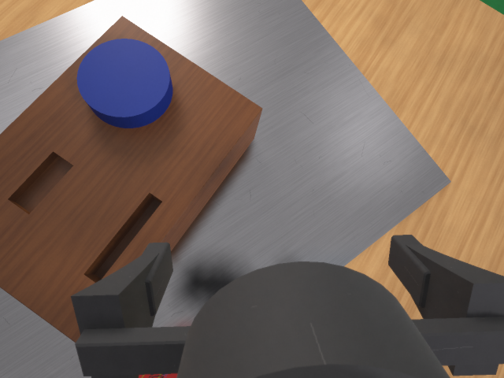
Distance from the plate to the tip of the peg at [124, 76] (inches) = 0.5
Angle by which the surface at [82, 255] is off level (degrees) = 0
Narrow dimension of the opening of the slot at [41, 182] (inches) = 0.6
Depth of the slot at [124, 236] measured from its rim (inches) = 0.6
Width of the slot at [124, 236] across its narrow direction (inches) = 0.3
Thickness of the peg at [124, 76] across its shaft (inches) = 1.9
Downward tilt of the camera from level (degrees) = 74
